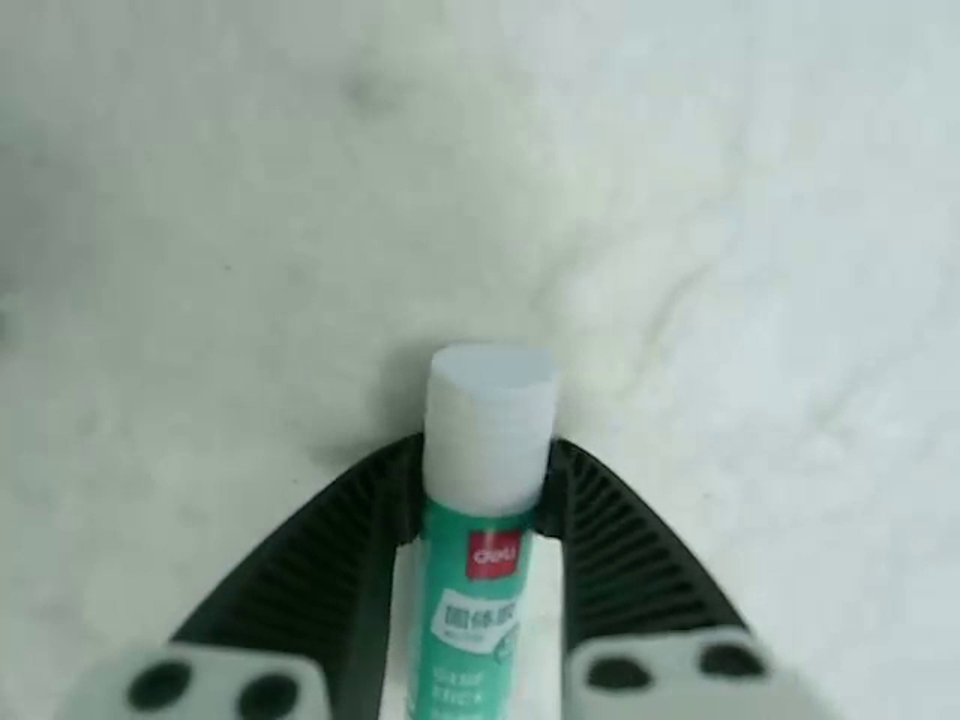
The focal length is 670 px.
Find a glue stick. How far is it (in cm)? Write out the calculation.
Position in the image: (485, 450)
Endpoints: (424, 530), (530, 537)
Apparent size = √((530 − 424)² + (537 − 530)²) = 106 px
Real size ≈ 1.9 cm
Depth = focal length × real size / apparent size = 670 × 1.9 / 106 = 12.0 cm
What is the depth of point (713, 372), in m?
0.130
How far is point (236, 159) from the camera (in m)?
0.115
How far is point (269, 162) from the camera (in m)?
0.115
